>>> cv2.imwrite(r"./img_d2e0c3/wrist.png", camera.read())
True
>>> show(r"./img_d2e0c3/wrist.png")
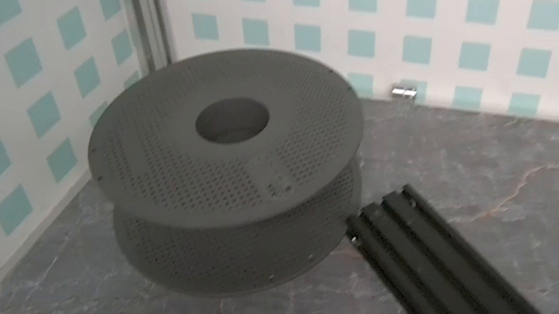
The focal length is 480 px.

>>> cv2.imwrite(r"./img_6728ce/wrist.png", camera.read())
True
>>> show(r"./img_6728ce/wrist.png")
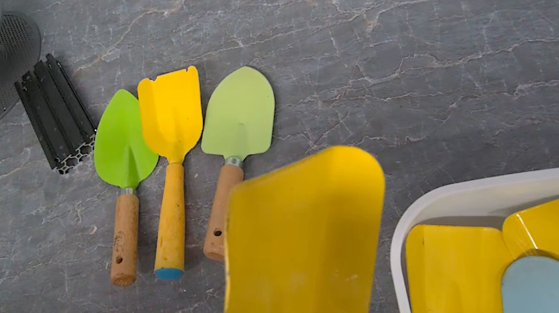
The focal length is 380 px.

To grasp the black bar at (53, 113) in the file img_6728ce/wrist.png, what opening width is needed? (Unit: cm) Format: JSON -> {"value_cm": 6.8}
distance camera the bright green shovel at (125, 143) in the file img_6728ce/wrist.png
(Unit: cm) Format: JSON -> {"value_cm": 41.4}
